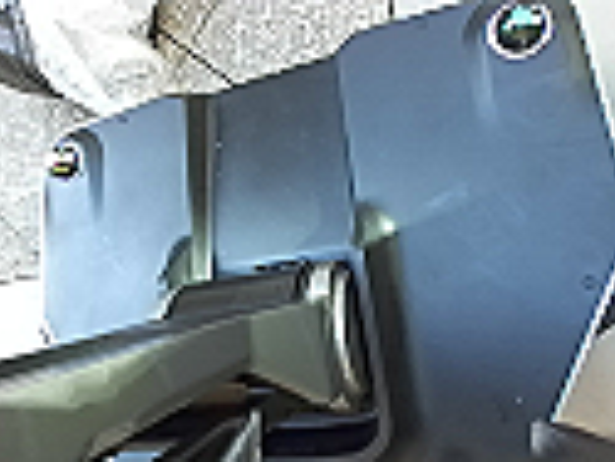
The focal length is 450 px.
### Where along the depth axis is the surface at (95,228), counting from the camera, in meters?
0.571 meters.

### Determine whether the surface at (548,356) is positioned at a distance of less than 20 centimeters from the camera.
No.

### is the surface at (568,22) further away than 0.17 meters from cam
Yes.

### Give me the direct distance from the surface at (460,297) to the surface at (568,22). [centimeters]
25.6 centimeters.

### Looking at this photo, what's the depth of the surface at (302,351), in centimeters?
31.4 centimeters.

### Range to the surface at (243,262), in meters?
0.503 meters.

